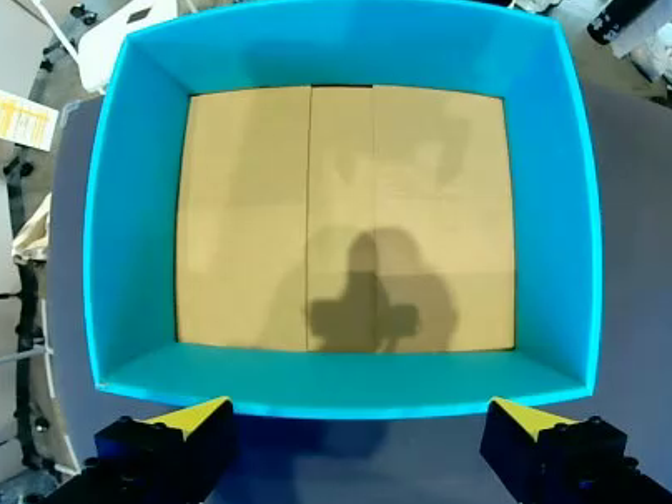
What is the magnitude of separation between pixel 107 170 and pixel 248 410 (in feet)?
0.691

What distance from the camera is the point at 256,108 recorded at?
0.353 m

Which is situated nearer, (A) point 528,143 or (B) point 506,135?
(A) point 528,143

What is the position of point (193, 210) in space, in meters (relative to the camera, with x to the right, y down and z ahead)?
(-0.152, -0.045, 0.352)

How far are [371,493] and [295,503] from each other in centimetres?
9.1

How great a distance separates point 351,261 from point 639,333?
378 millimetres

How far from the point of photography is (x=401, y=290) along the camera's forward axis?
0.333 metres

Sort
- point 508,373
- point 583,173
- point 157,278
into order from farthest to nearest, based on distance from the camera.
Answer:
point 157,278 → point 508,373 → point 583,173

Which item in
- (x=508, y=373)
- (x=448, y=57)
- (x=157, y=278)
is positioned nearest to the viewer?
(x=508, y=373)

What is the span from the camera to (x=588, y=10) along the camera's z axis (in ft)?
3.679

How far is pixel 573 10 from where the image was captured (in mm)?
1132

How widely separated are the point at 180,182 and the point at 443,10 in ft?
1.003

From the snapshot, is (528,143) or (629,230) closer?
(528,143)

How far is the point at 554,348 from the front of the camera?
0.791 feet

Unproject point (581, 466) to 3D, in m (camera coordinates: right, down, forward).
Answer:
(0.048, 0.043, 0.048)

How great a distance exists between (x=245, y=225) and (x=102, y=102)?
0.310m

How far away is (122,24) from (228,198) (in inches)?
41.31

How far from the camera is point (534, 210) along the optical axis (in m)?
0.284

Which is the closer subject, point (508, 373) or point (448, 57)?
point (508, 373)

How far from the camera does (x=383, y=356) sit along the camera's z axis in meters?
0.319

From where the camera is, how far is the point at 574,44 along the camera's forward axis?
1.135 metres

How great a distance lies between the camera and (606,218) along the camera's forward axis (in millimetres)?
325

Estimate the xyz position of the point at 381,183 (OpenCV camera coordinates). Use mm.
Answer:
(44, -67, 340)
